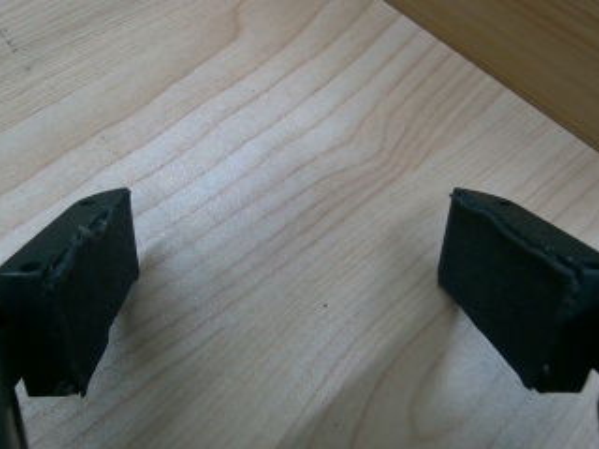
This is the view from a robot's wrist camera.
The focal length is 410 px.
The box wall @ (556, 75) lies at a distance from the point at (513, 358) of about 3 inches.
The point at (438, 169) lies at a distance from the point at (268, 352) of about 3 inches.
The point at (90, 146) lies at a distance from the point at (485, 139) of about 5 inches.
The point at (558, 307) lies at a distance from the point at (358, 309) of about 2 inches.
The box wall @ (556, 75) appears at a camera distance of 5 inches.
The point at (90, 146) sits 4 inches from the camera.
